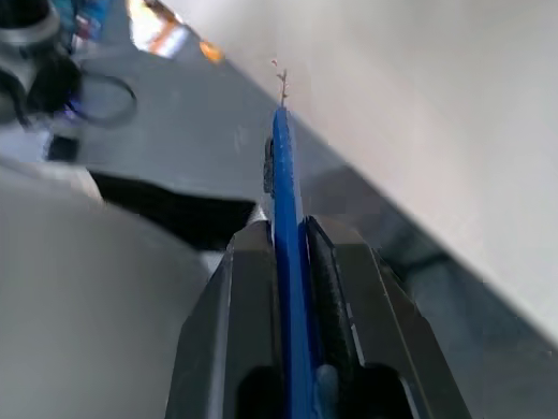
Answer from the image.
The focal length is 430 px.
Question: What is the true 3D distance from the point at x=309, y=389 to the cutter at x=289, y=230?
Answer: 3.1 cm.

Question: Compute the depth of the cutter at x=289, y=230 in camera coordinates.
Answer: 8.4 cm.

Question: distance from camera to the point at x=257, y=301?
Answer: 6.4 cm.

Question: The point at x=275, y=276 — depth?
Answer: 6.9 cm.

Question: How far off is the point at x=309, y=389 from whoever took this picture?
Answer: 6.2 cm.

